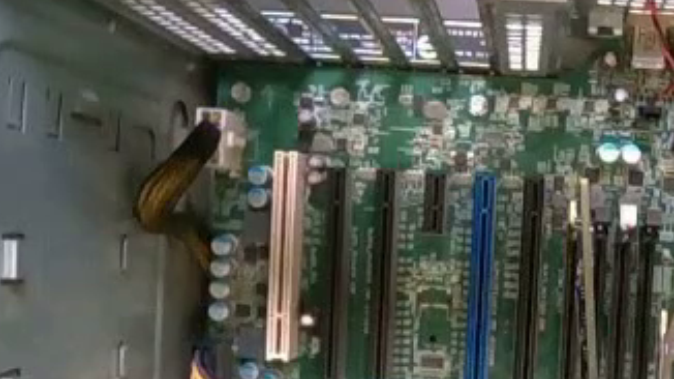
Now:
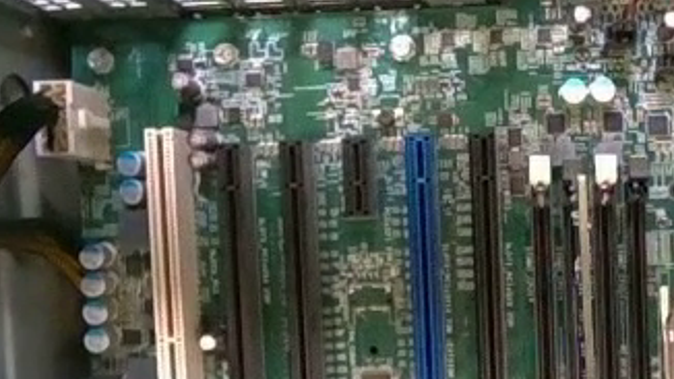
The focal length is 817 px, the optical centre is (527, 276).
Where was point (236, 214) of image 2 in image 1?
[339, 223]
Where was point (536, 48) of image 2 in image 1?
[582, 115]
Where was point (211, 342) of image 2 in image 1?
[309, 320]
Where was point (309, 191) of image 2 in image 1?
[395, 210]
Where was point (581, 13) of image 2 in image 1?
[620, 94]
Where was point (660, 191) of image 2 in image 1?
[667, 235]
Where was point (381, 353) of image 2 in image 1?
[438, 341]
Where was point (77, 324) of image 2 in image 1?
[202, 296]
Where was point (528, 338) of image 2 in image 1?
[554, 340]
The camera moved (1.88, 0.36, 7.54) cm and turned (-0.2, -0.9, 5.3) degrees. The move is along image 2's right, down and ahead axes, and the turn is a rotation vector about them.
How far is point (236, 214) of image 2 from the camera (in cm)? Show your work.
Match in image 1: (339, 223)
Lens distortion: small
Without the rotation = (339, 223) rotated by (0.2, 0.9, -5.3) degrees = (348, 237)
Parallax in x = 348 - 236 = 112 px
Pixels from centre = 348 - 527 = -179 px
Depth = (focal length × move right - pixels from centre × move ahead) / parallax = (817 × 1.88 - (-179) × 7.54) / 112 = (1535.96 - (-1349.66)) / 112 = 2885.62 / 112 = 25.8 cm
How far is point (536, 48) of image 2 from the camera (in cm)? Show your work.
Match in image 1: (582, 115)
Lens distortion: small
Without the rotation = (582, 115) rotated by (0.2, 0.9, -5.3) degrees = (580, 107)
Parallax in y = 107 - 48 = 59 px
Pixels from centre = 107 - 276 = -169 px
Depth = (focal length × move down - pixels from centre × move ahead) / parallax = (817 × 0.36 - (-169) × 7.54) / 59 = (294.12 - (-1274.26)) / 59 = 1568.38 / 59 = 26.6 cm
